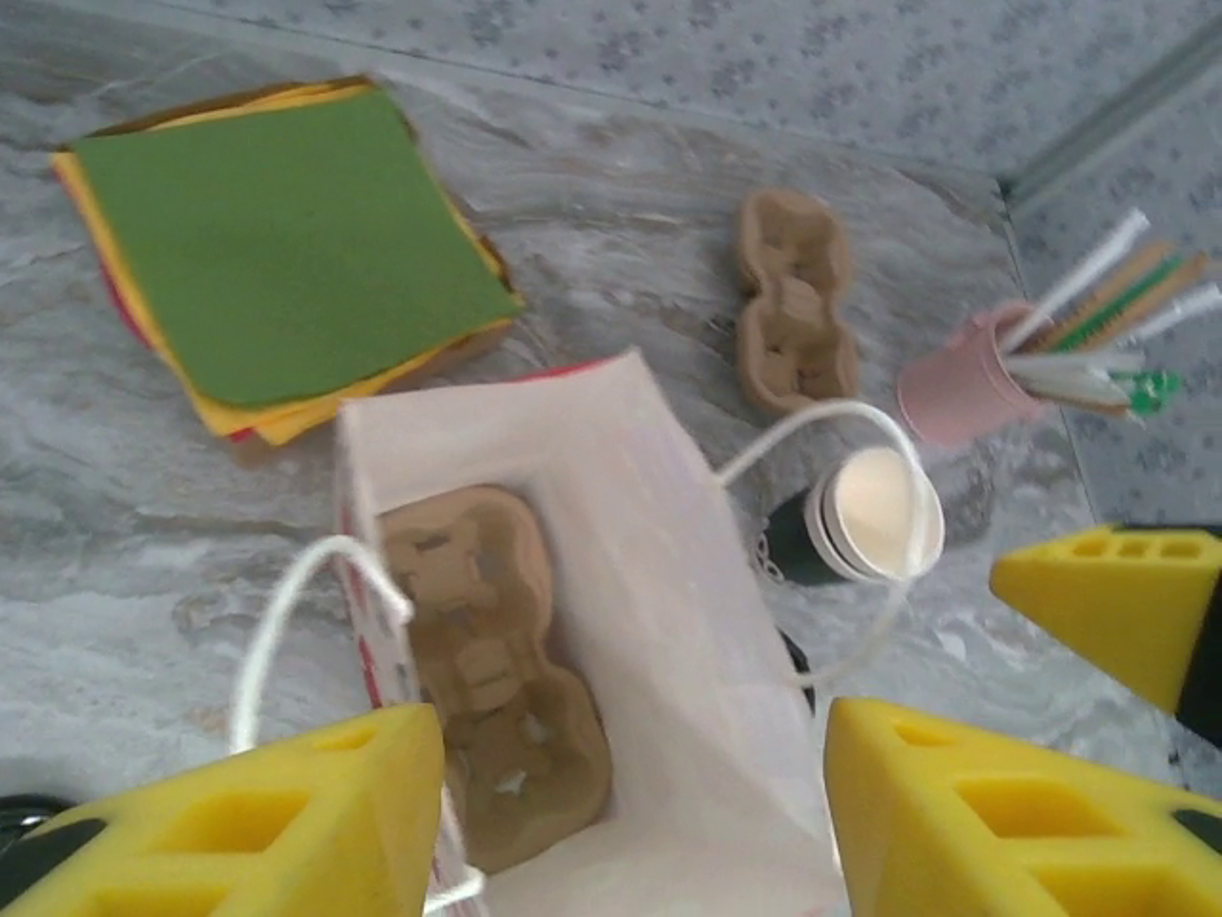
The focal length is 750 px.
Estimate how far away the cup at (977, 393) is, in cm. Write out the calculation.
Physical size ≈ 9.1 cm
Opposite edges: (956, 334), (991, 431)
Size in pixels = √((991 − 956)² + (431 − 334)²) = 103 px
Distance = focal length × physical size ÷ size in pixels = 750 × 9.1 ÷ 103 = 66.3 cm
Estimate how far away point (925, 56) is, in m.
0.712
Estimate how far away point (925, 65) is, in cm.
72.2
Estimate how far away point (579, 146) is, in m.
0.653
